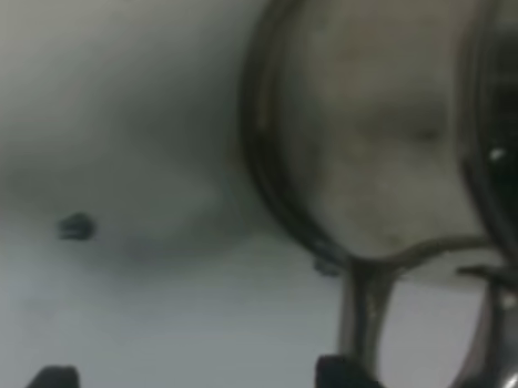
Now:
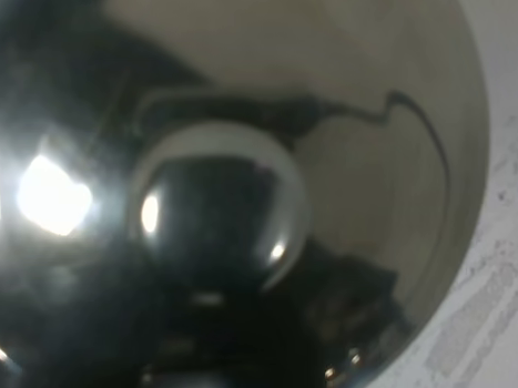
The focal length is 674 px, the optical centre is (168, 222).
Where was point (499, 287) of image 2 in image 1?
out of view
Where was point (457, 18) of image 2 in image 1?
out of view
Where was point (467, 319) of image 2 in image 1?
out of view
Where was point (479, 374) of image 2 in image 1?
out of view
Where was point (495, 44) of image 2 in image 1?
out of view
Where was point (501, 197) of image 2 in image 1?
out of view
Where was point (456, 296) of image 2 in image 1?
out of view
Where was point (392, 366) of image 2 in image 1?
out of view
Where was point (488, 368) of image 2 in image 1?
out of view
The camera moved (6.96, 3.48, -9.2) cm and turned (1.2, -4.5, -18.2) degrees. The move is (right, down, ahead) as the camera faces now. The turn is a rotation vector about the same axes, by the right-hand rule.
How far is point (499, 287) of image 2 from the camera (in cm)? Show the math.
Same point in image 1: out of view, so can't triangulate
Depth by eye ≈ 28.6 cm
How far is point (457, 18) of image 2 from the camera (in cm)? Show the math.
Same point in image 1: out of view, so can't triangulate
Depth by eye ≈ 26.9 cm
